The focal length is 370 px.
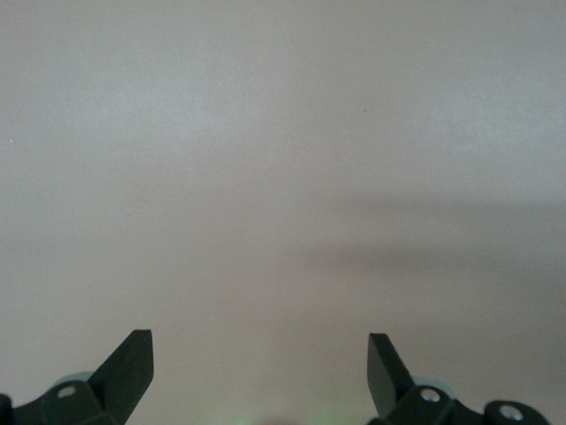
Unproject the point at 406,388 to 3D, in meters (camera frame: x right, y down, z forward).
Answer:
(0.039, 0.055, 0.114)

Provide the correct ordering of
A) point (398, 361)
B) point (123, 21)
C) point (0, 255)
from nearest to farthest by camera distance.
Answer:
point (398, 361)
point (123, 21)
point (0, 255)

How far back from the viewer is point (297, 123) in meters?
0.604

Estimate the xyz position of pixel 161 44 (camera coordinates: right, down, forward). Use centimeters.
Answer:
(-19.5, -26.9, 58.5)

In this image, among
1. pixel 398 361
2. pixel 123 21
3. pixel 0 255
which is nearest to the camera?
pixel 398 361

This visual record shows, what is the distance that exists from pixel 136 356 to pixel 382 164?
1.790 feet

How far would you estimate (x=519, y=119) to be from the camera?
0.600m

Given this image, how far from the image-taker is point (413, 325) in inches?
25.98

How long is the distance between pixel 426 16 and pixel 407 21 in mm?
30

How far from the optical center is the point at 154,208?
0.629 metres

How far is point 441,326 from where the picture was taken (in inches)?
25.99

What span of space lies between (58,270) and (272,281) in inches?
15.03

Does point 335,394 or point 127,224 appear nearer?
point 127,224

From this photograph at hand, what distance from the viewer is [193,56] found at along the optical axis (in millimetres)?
587

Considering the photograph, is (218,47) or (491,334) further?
(491,334)

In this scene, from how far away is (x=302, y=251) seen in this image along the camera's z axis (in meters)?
0.640

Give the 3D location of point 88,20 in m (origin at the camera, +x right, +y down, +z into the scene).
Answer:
(-0.311, -0.307, 0.580)

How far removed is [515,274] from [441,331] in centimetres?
16.6

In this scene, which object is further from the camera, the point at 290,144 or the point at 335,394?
the point at 335,394

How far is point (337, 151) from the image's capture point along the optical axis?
611mm

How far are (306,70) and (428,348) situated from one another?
537 mm

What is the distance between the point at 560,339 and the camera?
2.176ft

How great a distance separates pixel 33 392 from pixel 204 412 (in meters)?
0.325
